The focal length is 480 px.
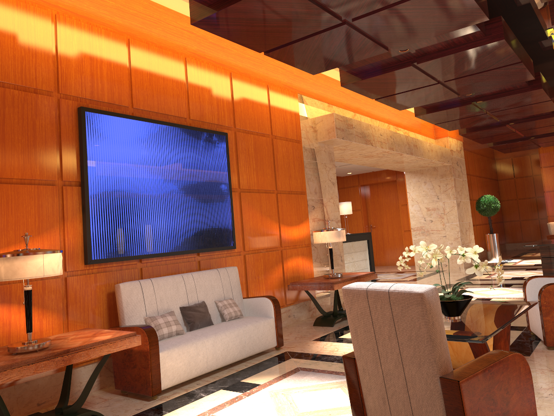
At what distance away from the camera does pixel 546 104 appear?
902 cm

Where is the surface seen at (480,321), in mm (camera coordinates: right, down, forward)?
(1506, 980, 3544)

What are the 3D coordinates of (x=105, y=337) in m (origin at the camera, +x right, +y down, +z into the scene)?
(-1.27, 1.10, 3.54)

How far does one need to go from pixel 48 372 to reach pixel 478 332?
337 centimetres

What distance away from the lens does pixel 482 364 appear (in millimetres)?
2169

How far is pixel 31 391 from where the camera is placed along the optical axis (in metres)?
3.87

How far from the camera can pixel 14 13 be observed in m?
4.10

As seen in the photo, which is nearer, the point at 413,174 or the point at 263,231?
the point at 263,231

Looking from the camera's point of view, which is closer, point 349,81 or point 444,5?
point 444,5

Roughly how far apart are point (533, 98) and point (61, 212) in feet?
26.1

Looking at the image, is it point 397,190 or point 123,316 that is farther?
point 397,190

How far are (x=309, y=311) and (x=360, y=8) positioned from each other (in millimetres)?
4443

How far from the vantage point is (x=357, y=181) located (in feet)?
51.8

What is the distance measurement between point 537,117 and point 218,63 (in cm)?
775

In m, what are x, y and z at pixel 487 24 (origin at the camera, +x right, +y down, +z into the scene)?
(2.49, -1.94, 5.67)

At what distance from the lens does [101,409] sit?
380cm

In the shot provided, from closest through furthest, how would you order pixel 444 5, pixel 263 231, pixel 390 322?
1. pixel 390 322
2. pixel 444 5
3. pixel 263 231

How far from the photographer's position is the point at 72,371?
13.7ft

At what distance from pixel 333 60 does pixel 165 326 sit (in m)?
3.57

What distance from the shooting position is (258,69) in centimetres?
688

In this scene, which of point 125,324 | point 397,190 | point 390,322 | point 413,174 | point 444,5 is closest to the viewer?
point 390,322

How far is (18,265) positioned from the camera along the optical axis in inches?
124

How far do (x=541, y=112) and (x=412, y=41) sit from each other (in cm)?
582
